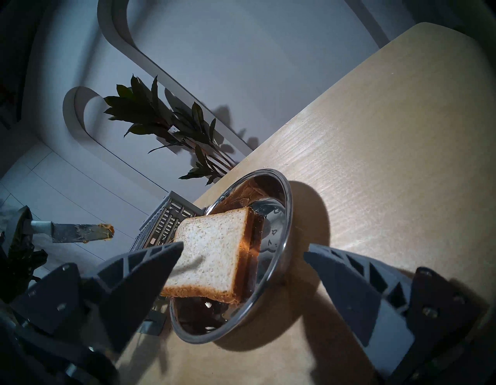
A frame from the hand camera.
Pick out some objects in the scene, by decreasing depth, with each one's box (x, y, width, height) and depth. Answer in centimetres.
green leafy plant: [104, 75, 131, 110], 149.7 cm
gray plastic basket: [130, 191, 75, 60], 36.1 cm
white bread slice: [162, 207, 92, 96], 21.4 cm
metal bowl: [169, 169, 124, 175], 18.4 cm

